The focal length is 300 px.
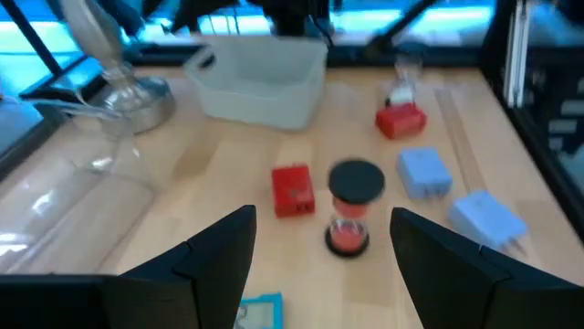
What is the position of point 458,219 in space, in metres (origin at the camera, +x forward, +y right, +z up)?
(0.305, 0.170, -0.054)

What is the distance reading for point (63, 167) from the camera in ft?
1.386

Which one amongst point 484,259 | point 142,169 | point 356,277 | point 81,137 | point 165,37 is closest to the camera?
point 484,259

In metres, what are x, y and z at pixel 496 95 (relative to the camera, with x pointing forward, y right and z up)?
(0.482, 0.333, 0.118)

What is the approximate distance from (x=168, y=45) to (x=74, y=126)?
275 mm

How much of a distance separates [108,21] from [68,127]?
0.663ft

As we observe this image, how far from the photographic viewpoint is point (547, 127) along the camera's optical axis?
1.904 ft

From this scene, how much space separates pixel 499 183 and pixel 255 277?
30.6 centimetres

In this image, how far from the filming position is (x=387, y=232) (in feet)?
1.038

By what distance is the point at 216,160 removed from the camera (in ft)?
1.356

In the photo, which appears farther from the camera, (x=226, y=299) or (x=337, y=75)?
(x=337, y=75)

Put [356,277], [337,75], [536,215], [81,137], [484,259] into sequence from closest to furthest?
[484,259] → [356,277] → [536,215] → [81,137] → [337,75]

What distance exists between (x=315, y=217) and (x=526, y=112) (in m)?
0.367

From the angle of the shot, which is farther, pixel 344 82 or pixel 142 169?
pixel 344 82

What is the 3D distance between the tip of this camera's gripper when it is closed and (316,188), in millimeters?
256

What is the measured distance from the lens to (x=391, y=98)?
462mm

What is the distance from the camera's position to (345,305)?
0.267 m

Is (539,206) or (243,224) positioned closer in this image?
(243,224)

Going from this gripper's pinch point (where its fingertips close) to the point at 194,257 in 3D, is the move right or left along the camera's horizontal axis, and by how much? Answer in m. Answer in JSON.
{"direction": "left", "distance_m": 0.033}

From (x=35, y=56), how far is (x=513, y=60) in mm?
3647

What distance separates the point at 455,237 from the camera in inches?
3.11

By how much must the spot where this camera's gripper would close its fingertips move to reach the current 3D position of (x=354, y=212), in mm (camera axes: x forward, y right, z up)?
(133, 39, -18)

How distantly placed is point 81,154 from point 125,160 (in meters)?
0.077

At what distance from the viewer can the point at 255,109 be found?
431 mm

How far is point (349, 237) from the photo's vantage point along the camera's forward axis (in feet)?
0.947

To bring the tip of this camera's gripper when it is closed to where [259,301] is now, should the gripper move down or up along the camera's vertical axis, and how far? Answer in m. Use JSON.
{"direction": "down", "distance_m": 0.100}

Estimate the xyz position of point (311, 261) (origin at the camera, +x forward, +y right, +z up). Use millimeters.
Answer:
(298, 17, -95)
